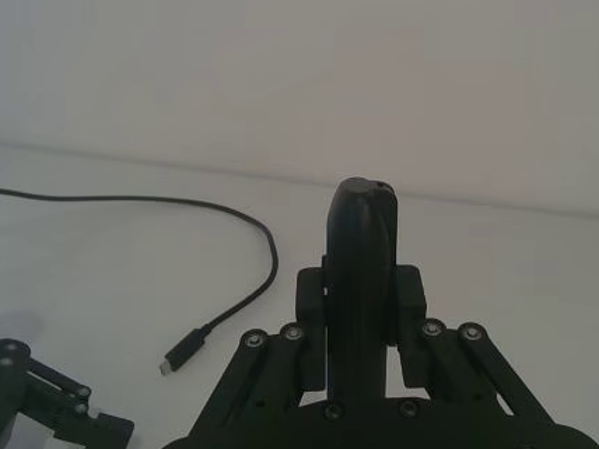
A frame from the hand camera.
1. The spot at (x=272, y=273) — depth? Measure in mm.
428
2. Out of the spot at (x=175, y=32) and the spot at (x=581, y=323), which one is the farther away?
spot at (x=175, y=32)
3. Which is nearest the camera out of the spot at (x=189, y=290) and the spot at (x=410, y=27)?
spot at (x=189, y=290)
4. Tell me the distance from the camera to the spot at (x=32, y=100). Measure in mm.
623
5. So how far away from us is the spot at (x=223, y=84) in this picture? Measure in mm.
560
